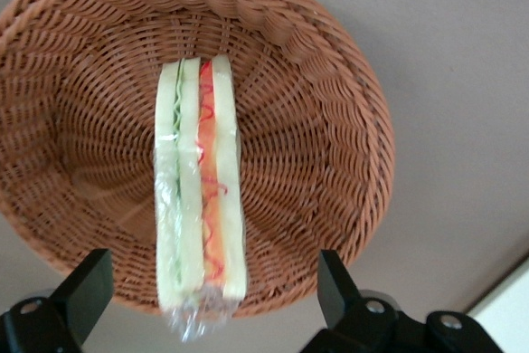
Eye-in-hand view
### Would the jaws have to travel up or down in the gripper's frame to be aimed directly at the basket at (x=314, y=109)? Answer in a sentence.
It's up in the gripper's frame.

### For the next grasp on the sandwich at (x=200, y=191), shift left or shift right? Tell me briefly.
Left, as far as I can tell.

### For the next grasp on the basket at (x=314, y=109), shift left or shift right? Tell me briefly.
Right, as far as I can tell.

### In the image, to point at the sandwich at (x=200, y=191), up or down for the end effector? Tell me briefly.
Up from the camera's view.

